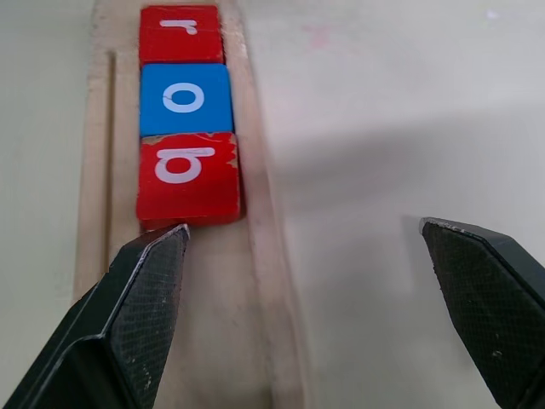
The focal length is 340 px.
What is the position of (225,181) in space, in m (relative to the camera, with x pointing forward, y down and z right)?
(0.105, -0.007, -0.014)

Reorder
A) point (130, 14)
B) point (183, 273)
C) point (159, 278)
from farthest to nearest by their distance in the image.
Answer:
point (130, 14) → point (183, 273) → point (159, 278)

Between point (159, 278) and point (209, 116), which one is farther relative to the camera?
point (209, 116)

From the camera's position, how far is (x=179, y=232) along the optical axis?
9.3 cm

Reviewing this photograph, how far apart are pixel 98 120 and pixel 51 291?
0.189ft

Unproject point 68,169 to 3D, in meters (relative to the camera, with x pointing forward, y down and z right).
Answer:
(0.108, -0.011, -0.065)

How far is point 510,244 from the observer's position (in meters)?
0.07

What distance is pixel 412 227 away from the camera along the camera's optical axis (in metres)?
0.11

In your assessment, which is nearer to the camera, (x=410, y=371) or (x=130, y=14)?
(x=410, y=371)

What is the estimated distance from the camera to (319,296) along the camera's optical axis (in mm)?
98

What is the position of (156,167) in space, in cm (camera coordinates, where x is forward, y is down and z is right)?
(10.5, -1.2, -3.5)

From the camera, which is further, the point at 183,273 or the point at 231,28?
the point at 231,28

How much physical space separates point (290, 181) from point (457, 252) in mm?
53

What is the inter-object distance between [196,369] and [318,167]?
72 millimetres

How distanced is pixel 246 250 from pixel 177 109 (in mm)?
55

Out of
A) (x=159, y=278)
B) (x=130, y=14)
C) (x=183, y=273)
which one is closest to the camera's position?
(x=159, y=278)

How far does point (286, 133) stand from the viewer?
11.9 cm

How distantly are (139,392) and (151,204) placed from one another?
53 mm

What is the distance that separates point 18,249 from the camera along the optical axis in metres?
0.10

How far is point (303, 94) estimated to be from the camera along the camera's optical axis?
5.01 inches

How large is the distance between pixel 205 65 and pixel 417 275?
104 mm

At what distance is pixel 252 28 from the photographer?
13.9cm

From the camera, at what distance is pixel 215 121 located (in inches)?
4.51
